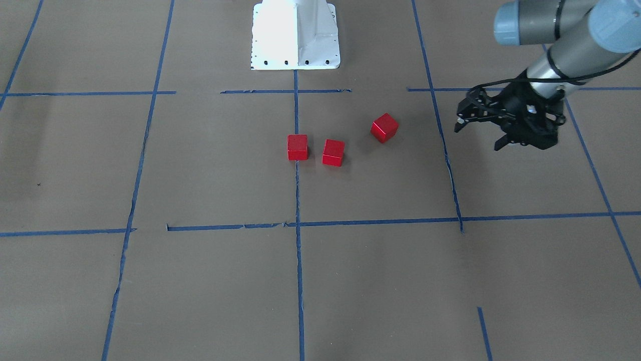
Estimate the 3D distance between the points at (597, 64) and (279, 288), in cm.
68.3
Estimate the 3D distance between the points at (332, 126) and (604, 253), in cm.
74.3
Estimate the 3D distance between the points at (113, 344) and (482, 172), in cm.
95.2
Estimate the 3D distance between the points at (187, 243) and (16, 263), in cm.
36.9
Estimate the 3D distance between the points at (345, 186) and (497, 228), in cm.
38.5
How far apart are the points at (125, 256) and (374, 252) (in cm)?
56.9
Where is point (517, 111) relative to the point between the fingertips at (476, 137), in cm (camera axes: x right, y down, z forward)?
0.9, -2.6, -13.0
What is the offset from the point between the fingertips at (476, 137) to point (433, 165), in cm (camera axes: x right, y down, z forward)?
-1.4, 4.5, 22.0
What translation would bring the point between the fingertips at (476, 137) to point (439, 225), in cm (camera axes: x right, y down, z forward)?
-2.3, 19.5, 14.8
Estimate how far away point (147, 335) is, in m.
0.723
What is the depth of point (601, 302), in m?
0.787
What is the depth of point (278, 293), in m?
0.769
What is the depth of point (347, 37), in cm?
108.4
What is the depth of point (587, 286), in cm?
80.5
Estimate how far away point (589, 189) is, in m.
0.913
